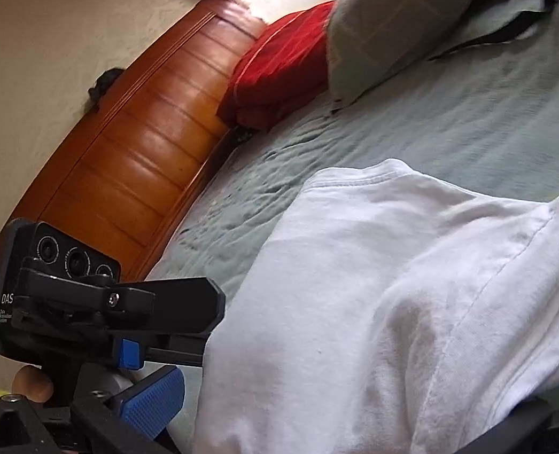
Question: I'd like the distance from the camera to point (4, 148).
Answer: About 1.22 m.

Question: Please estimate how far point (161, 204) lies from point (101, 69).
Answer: My estimate is 0.65 m.

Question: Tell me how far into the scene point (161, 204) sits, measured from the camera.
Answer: Close to 1.39 m.

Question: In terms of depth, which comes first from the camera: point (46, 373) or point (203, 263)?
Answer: Going with point (46, 373).

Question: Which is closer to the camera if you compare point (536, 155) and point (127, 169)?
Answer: Point (536, 155) is nearer the lens.

